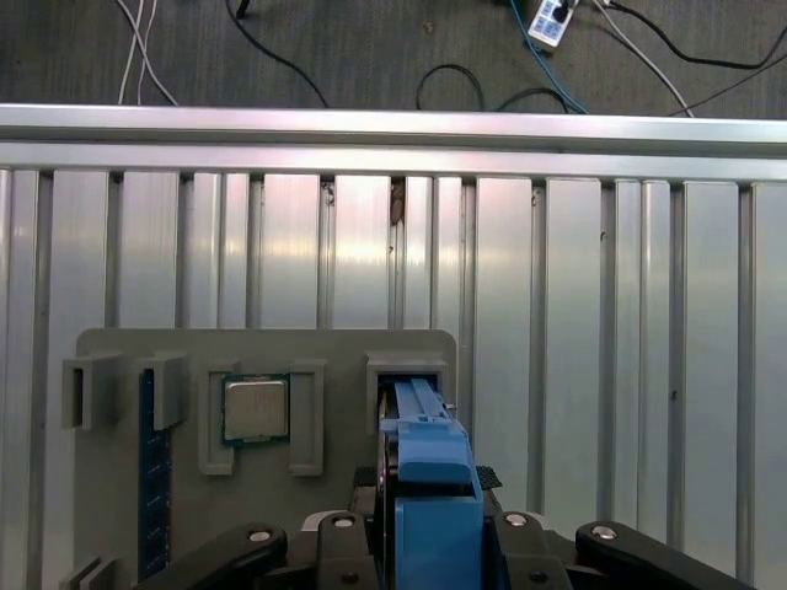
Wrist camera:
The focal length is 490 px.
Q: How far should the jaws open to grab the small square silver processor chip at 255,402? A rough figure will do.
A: I'd say 0.03 metres.
